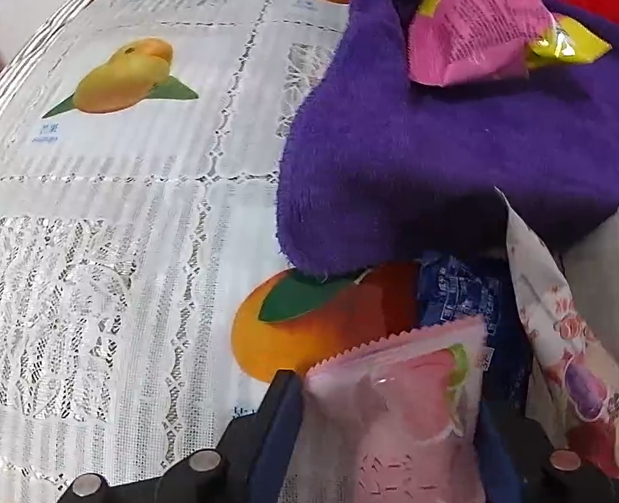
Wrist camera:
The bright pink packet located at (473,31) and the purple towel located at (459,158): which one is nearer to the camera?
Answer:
The purple towel.
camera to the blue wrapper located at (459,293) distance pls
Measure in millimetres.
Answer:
Approximately 119 millimetres.
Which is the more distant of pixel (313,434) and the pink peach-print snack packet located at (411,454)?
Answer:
Pixel (313,434).
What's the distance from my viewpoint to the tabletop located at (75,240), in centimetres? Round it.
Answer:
Approximately 15 centimetres.
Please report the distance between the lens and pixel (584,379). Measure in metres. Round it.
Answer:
Approximately 0.09 metres.
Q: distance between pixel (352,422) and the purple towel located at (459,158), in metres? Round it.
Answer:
Approximately 0.09 metres.
